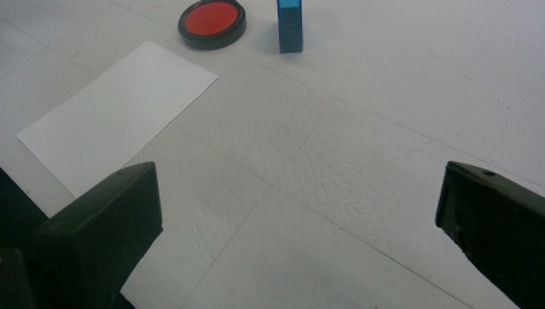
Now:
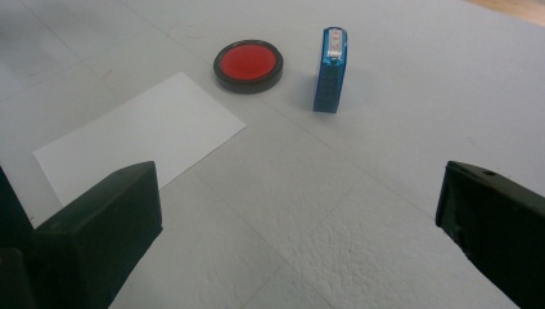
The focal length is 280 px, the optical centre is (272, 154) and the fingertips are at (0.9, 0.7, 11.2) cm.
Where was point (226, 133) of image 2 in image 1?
[200, 86]
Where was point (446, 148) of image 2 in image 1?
[410, 65]
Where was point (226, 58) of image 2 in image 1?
[190, 19]
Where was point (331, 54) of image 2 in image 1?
out of view
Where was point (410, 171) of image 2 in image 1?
[378, 90]
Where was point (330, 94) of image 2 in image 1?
[294, 35]
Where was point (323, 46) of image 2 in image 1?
out of view
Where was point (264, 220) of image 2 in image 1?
[247, 154]
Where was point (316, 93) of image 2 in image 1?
[280, 36]
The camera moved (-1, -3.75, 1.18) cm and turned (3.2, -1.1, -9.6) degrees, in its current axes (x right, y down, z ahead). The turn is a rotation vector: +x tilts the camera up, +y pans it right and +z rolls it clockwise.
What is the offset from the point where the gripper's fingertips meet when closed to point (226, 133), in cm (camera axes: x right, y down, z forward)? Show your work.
Same point in image 1: (200, 86)
Lens distortion: small
Without the rotation = (200, 86) rotated by (-3.2, 1.1, 9.6) degrees = (217, 92)
Disparity in y = 92 - 133 = -41 px
Pixels from centre = 92 - 154 = -62 px
Depth = (focal length * move down - pixels from centre * move ahead) / disparity = (280 * (-3.75) - (-62) * 1.18) / (-41) = (-1050 - (-73.16)) / (-41) = -976.84 / (-41) = 23.8 cm
Right of the camera = (x - centre x) * depth / focal length = (226 - 272) * 23.8 / 280 = -3.9 cm
Down from the camera = (y - centre y) * depth / focal length = (133 - 154) * 23.8 / 280 = -1.8 cm
Offset = (right, down, depth) - fingertips = (-3.9, -1.8, 23.8) - (0.9, 0.7, 11.2) = (-4.8, -2.5, 12.6) cm
Between the fingers? no
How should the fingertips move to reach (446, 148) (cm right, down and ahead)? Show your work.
Same point in image 1: (410, 65)
Lens distortion: small
Without the rotation = (410, 65) rotated by (-3.2, 1.1, 9.6) degrees = (426, 105)
Disparity in y = 105 - 148 = -43 px
Pixels from centre = 105 - 154 = -49 px
Depth = (focal length * move down - pixels from centre * move ahead) / disparity = (280 * (-3.75) - (-49) * 1.18) / (-43) = (-1050 - (-57.82)) / (-43) = -992.18 / (-43) = 23.1 cm
Right of the camera: about 14.5 cm
Down from the camera: about -0.4 cm
Offset = (right, down, depth) - fingertips = (14.5, -0.4, 23.1) - (0.9, 0.7, 11.2) = (13.6, -1.1, 11.9) cm
Between the fingers? no
